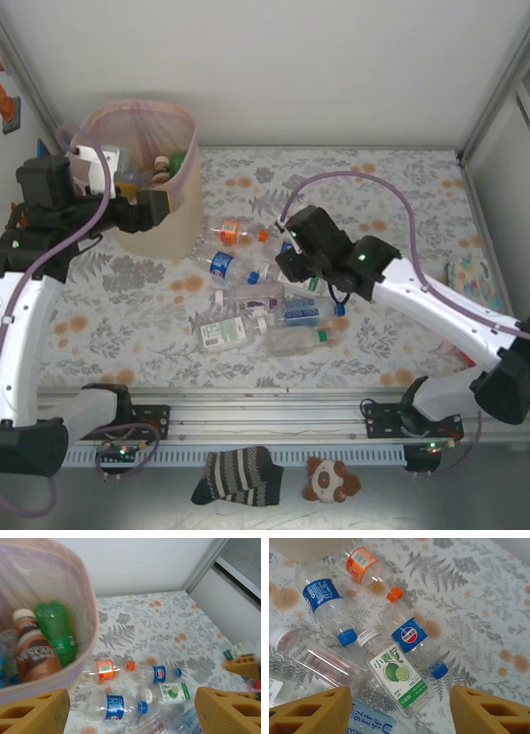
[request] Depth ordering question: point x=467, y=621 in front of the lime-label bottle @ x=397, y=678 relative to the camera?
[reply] no
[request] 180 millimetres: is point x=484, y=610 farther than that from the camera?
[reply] yes
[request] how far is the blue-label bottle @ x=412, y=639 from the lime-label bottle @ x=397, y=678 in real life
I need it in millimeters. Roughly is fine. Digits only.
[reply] 69
